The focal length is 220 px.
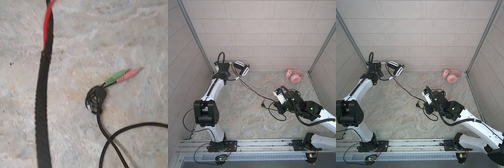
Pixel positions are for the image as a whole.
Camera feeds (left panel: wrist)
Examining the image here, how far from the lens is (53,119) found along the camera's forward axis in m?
0.35

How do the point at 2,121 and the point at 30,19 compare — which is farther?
the point at 30,19

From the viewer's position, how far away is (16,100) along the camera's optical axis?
0.36m

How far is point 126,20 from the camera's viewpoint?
0.40 metres

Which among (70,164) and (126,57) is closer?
(70,164)

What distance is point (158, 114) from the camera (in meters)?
0.34

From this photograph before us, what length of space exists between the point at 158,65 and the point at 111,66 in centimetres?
7.4

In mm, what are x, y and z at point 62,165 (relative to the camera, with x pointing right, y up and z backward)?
(-34, -113, -324)

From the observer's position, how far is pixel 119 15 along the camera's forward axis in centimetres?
40.5

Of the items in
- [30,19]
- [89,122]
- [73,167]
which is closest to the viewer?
[73,167]

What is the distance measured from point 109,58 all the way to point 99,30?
0.05 m

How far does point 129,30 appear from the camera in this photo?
0.39 meters

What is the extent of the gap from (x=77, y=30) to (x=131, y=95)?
14.3 cm

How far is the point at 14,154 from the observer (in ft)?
1.09

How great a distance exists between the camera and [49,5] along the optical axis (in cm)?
41.3

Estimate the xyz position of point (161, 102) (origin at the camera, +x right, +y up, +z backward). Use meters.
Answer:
(0.113, -0.028, -0.348)

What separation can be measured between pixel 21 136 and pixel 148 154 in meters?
0.19
